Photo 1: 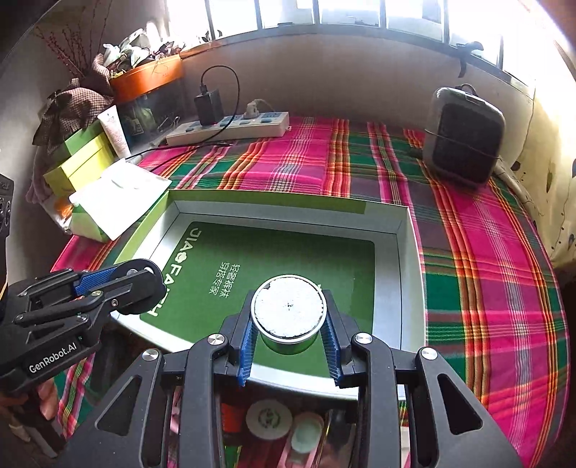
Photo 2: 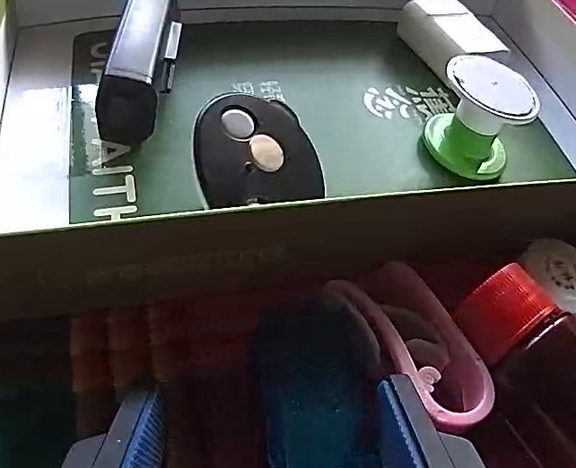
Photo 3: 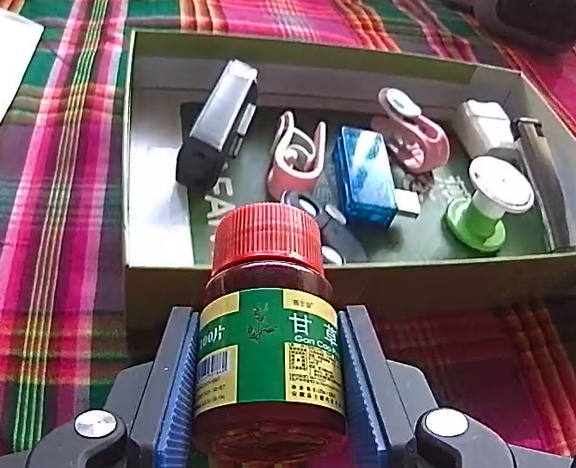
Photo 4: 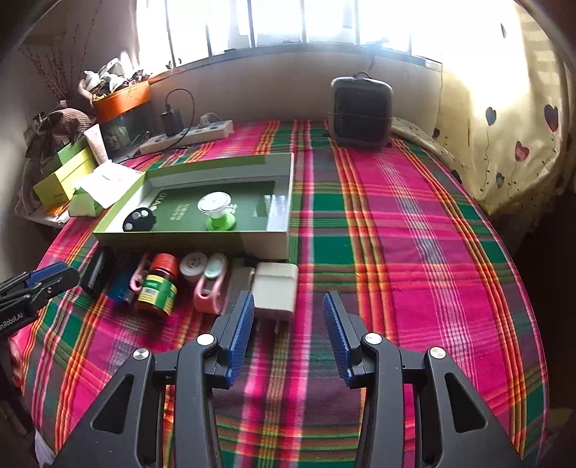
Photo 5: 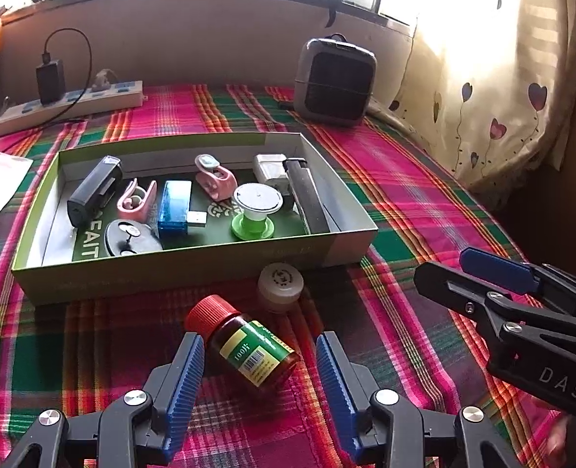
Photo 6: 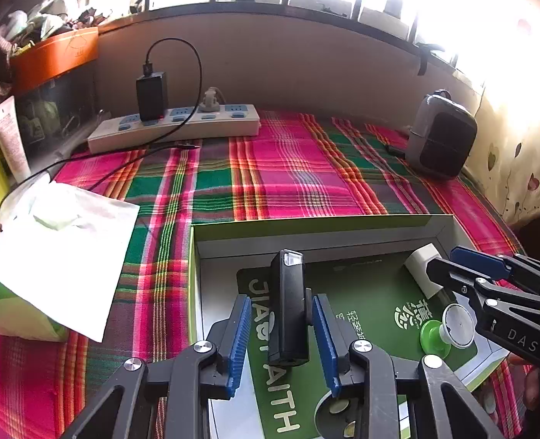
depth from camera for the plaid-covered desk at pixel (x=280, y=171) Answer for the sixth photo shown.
Approximately 26.4 cm.
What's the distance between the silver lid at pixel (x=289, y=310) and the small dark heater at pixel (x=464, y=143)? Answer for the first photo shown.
Straight line: 30.4 cm.
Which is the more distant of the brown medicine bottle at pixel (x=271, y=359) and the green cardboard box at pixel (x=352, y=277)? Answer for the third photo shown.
I'd go with the green cardboard box.
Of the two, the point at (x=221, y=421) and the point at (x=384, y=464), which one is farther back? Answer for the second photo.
I'd go with the point at (x=221, y=421).
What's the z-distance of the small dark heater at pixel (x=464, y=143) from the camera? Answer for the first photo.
Maybe 20.1 cm.
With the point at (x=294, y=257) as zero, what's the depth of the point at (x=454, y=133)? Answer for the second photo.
4.7 cm behind.
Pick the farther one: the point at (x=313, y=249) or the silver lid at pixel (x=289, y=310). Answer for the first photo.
The farther one is the point at (x=313, y=249).
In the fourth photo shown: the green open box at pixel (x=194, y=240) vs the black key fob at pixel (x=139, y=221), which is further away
the black key fob
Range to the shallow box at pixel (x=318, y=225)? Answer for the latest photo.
16.4 cm or so.
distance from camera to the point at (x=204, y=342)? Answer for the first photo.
Estimated at 7.6 cm.
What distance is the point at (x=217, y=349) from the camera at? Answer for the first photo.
That's 7.3 cm.
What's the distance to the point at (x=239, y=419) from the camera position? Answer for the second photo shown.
That's 12.7 cm.
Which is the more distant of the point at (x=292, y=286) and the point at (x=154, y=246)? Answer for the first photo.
I think the point at (x=154, y=246).
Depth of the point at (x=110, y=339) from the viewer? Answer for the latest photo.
Depth: 11.4 cm.
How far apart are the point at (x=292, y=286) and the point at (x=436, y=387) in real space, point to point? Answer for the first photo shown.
About 7.7 cm, straight-line.
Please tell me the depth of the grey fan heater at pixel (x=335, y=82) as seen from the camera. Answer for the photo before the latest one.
I'd say 40.7 cm.
